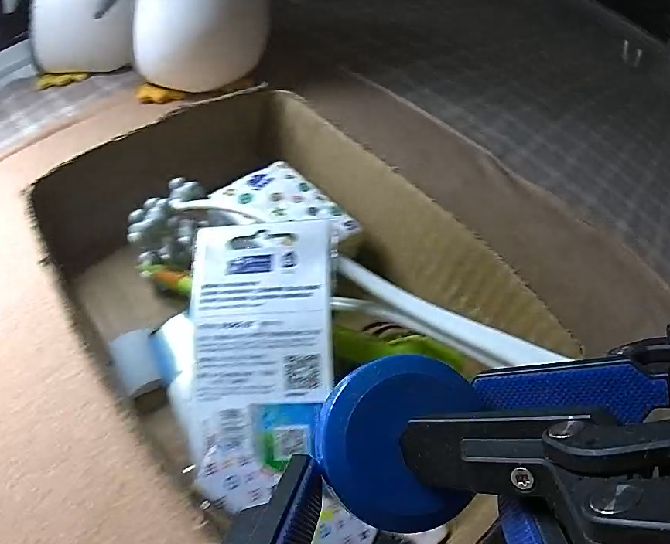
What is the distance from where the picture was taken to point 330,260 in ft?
0.631

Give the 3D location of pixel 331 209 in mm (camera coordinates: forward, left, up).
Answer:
(264, 2, 35)

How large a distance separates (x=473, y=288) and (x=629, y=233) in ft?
0.797

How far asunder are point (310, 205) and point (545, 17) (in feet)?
2.911

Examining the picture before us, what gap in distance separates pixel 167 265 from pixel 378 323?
0.114m

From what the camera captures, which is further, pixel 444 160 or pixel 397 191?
pixel 444 160

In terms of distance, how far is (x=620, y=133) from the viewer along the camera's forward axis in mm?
521

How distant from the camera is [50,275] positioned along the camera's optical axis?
0.585 ft

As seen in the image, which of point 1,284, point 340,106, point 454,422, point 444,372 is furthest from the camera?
point 340,106

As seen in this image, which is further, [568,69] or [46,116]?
[568,69]

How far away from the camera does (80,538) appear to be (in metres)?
0.167

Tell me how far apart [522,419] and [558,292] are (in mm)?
247

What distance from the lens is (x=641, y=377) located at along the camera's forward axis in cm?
9.9

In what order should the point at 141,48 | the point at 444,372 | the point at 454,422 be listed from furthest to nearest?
the point at 141,48, the point at 444,372, the point at 454,422

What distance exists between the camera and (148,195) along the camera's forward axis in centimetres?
27.4

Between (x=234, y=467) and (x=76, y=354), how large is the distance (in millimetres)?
128

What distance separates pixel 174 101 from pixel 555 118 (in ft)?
1.326

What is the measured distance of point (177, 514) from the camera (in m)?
0.183

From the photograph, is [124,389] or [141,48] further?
[141,48]

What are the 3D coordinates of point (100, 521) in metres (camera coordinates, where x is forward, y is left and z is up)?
(0.174, 0.110, -0.105)

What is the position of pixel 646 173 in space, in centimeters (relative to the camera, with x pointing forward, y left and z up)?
(46.5, -35.4, 13.0)

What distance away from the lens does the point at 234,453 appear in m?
0.157

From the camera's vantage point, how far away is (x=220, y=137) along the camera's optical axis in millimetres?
289
